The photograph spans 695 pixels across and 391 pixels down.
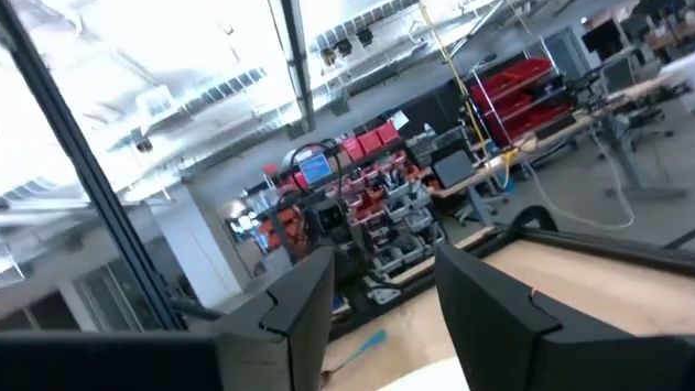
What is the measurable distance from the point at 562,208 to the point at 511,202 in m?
0.847

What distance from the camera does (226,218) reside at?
4786 mm

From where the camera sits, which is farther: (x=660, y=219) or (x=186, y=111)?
(x=186, y=111)

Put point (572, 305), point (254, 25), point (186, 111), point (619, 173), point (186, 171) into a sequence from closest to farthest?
point (572, 305) → point (619, 173) → point (254, 25) → point (186, 111) → point (186, 171)

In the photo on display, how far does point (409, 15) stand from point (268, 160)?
2562mm

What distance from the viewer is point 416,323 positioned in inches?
24.75

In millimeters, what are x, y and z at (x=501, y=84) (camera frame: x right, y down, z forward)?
(1936, -1398, 4455)

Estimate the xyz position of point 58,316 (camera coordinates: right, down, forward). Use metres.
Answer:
(-3.571, 1.498, 4.354)

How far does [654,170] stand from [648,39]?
2.678m

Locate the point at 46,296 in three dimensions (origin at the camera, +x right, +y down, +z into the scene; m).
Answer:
(-3.711, 1.250, 4.346)

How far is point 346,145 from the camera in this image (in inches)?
93.25

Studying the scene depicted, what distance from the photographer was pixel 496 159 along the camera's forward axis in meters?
2.394

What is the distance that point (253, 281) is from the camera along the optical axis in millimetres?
4777

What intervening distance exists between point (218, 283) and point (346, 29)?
358.8 cm

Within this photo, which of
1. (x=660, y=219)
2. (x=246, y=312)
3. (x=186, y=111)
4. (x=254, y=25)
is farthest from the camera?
(x=186, y=111)

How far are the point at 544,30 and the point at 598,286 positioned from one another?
545.9cm

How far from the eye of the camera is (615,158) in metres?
2.671

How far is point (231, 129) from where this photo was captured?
453.0 cm

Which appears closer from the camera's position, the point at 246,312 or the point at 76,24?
the point at 246,312

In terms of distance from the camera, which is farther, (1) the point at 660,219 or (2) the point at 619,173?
(2) the point at 619,173

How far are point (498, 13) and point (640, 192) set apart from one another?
11.005 ft

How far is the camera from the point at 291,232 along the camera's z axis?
109.37 inches

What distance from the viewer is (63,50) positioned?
2.622 m
